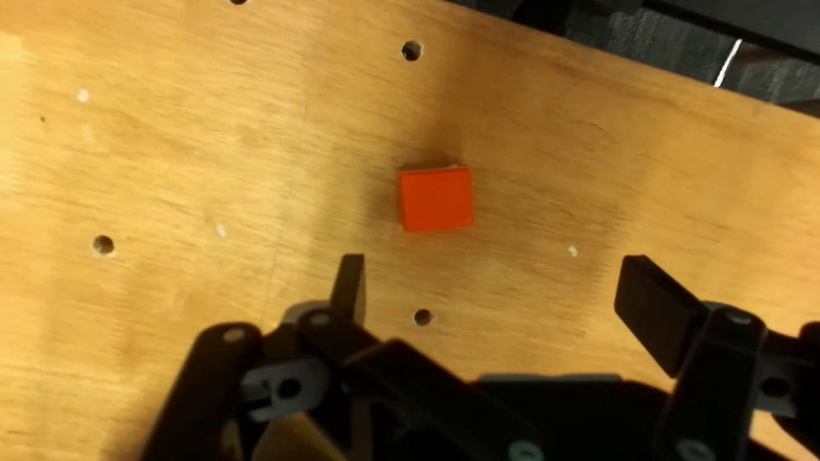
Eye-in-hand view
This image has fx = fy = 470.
Input: What width must the gripper clear to close on the flatter red-orange block near (437, 189) (millimetres)? No need to be exact.
Output: 33 millimeters.
Input: What's the camera depth reading for the flatter red-orange block near (437, 189) (millimetres)? No need to be exact.
Output: 215 millimeters.
